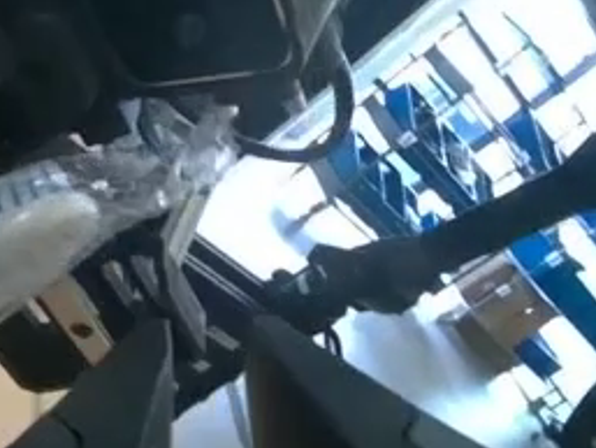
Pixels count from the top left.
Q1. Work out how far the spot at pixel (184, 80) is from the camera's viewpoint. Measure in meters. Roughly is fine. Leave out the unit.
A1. 0.16

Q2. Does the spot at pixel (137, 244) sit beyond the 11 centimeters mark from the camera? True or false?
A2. true

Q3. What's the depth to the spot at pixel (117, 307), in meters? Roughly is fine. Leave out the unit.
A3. 0.20

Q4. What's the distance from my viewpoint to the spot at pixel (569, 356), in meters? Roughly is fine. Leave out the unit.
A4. 5.45

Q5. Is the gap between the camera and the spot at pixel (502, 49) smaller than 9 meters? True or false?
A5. true

